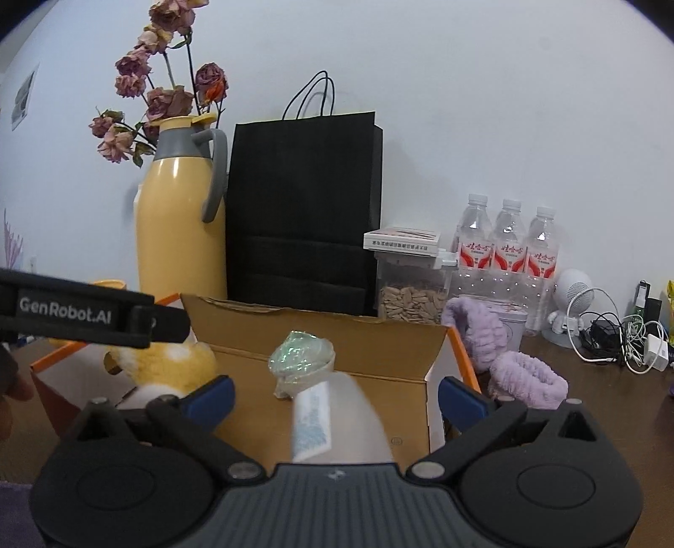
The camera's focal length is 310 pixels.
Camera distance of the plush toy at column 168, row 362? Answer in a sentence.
I'd estimate 22.5 cm.
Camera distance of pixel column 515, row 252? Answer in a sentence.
I'd estimate 44.8 cm.
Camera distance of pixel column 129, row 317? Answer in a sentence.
I'd estimate 8.8 cm.
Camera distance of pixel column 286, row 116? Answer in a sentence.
I'd estimate 52.4 cm.
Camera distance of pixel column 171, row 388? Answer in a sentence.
I'd estimate 21.3 cm.
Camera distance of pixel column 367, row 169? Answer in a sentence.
I'd estimate 41.1 cm.
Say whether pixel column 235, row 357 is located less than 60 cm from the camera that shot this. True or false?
True
